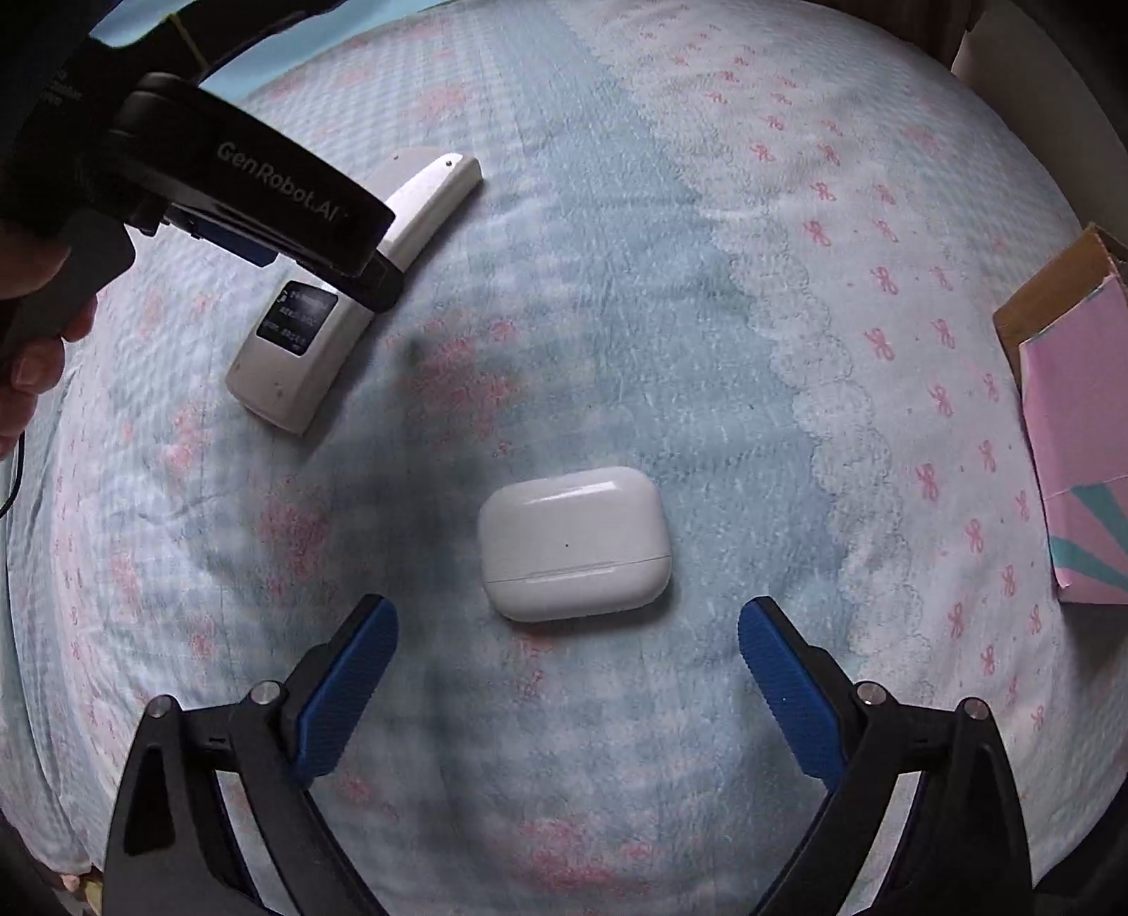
Prompt: Of right or left, which half of the picture lacks the remote?
A. right
B. left
Response: A.

Prompt: Does a leftward nudge carry the remote away from the centre or toward the centre of the image?
A. toward the centre
B. away from the centre
Response: B.

